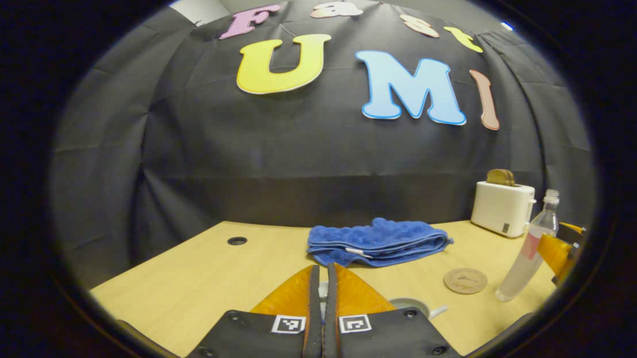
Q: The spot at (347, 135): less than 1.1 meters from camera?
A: Yes
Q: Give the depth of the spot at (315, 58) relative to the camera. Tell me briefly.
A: The z-distance from the camera to the spot at (315, 58) is 48.9 centimeters.
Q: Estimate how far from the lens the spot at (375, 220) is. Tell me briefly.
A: The camera is separated from the spot at (375, 220) by 48.1 centimeters.
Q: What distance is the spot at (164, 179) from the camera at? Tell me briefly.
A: The estimated depth of the spot at (164, 179) from the camera is 53.0 centimeters.
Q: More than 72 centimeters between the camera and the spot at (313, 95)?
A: No
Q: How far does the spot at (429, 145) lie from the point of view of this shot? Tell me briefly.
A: In camera coordinates, the spot at (429, 145) has a depth of 49.2 centimeters.
